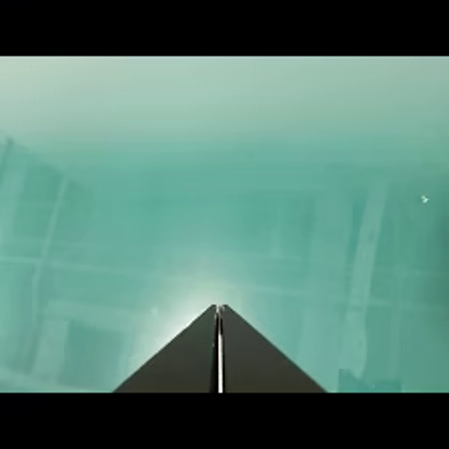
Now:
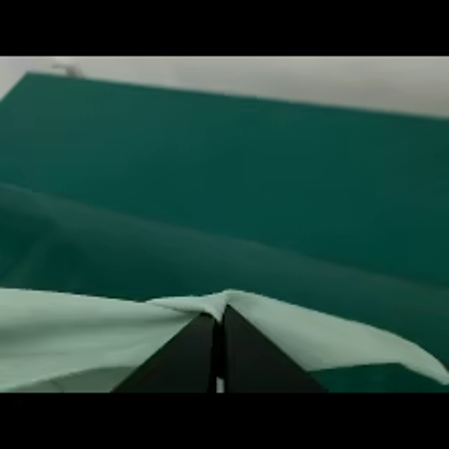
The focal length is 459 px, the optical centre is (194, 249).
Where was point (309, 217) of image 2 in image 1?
out of view
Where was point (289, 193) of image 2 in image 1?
out of view
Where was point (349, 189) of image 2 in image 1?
out of view
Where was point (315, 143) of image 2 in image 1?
out of view
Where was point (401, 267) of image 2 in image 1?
out of view
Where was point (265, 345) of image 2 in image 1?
on the gripper
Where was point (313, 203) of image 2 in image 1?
out of view
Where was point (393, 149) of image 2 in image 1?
out of view
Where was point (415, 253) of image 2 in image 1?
out of view
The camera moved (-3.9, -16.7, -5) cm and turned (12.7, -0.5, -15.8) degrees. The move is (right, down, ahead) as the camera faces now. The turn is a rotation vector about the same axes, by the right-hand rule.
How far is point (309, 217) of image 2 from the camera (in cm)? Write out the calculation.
Same point in image 1: out of view, so can't triangulate
Depth ≈ 63.6 cm
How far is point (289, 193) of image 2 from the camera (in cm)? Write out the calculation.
Same point in image 1: out of view, so can't triangulate
Depth ≈ 66.4 cm
